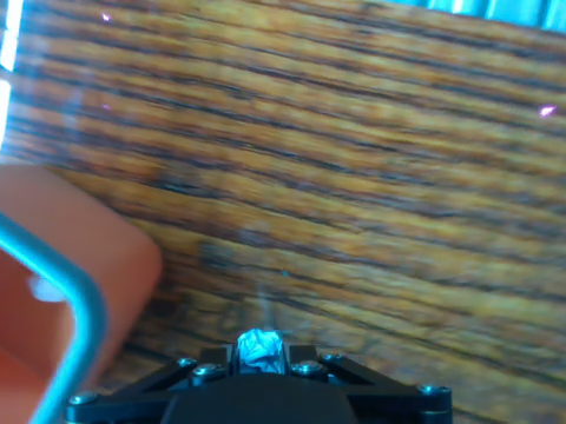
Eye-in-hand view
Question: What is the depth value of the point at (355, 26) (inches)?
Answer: 14.5in.

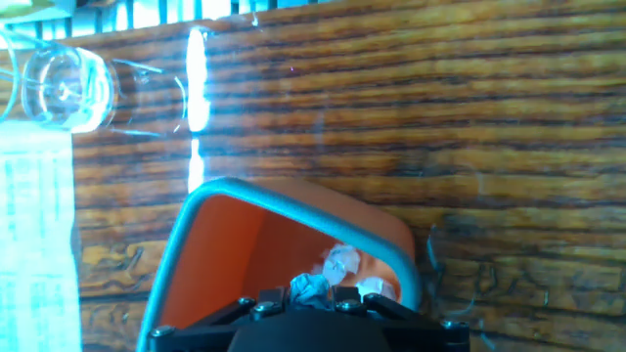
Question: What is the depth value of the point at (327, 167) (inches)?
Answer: 16.0in.

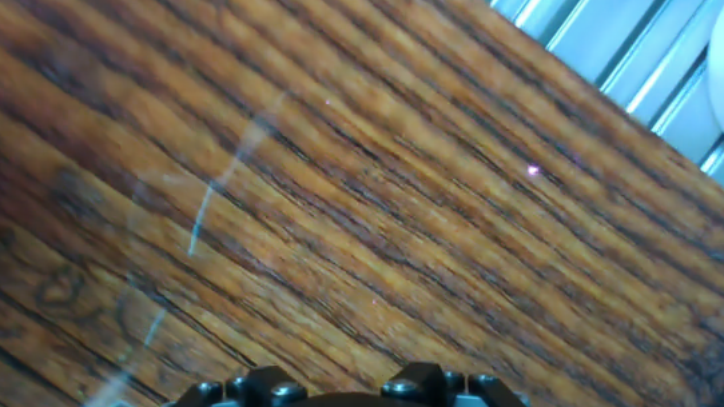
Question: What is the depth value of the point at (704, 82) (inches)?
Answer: 13.2in.

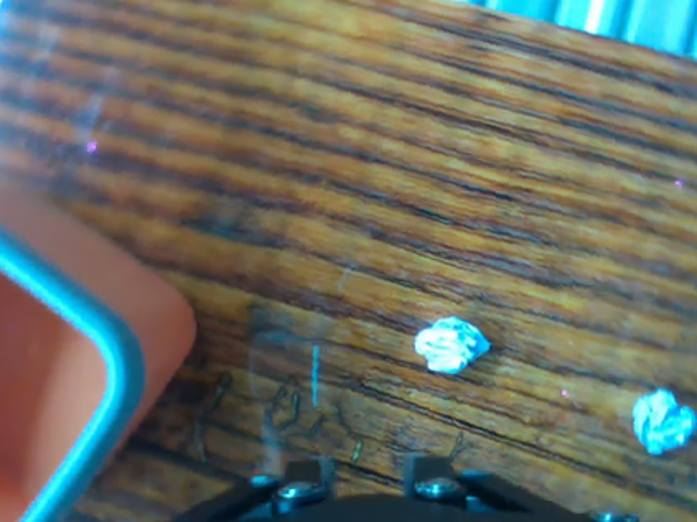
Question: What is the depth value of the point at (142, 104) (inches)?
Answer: 14.5in.

